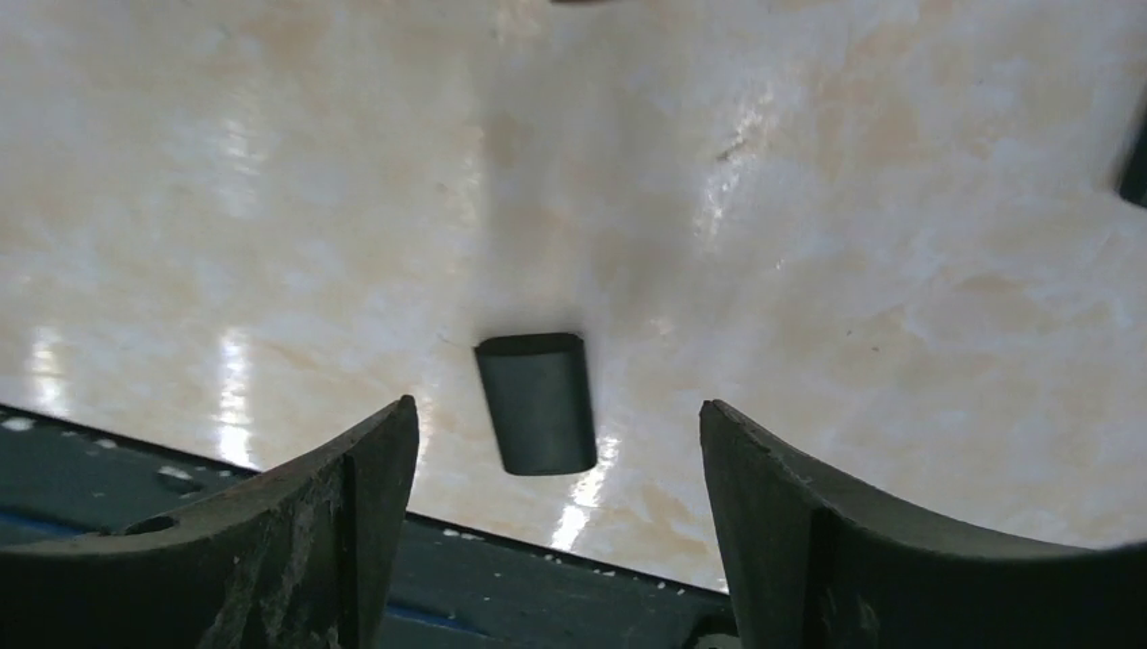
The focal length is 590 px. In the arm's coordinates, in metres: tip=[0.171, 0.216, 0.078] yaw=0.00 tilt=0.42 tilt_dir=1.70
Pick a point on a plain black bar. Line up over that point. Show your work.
Plain black bar: at (532, 365)
Spot straight below the gripper: (571, 308)
Offset right in the picture ≈ -0.013 m
Offset up in the picture ≈ -0.018 m
Picture right, in the arm's axes = (cos(yaw), sin(yaw)) = (cos(0.00), sin(0.00)) = (1.000, 0.000)
Picture up, in the arm's axes = (-sin(yaw), cos(yaw)) = (0.000, 1.000)
Move = offset right * picture right + offset up * picture up = -0.013 * (1.000, 0.000) + (-0.018) * (0.000, 1.000) = (-0.013, -0.018) m
Target = tip + move = (0.171, 0.216) + (-0.013, -0.018) = (0.158, 0.198) m
Distance to move = sqrt((-0.013)^2 + (-0.018)^2) = 0.022 m
Lined up before the move (within 0.02 m)? 0.022 >= 0.02, so no
